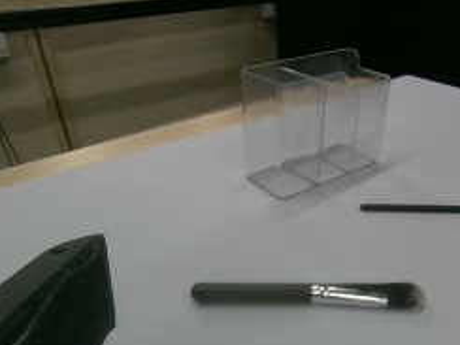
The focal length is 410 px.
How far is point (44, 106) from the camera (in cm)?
134.1
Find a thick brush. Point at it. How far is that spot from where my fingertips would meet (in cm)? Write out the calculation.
Where the fingertips would meet: pixel (297, 250), depth ~ 11.4 cm
Thick brush: pixel (306, 295), depth ~ 25.3 cm
Ahead = object depth - fingertip depth = 25.3 - 11.4 = 13.9 cm
Right of the fingertips ~ 1.7 cm
Down from the fingertips ~ 3.7 cm
Distance = sqrt(ahead**2 + right**2 + down**2) = sqrt(13.9**2 + 1.7**2 + 3.7**2) = 14.5 cm
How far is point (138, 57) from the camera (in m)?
1.461
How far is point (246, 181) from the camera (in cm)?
38.3
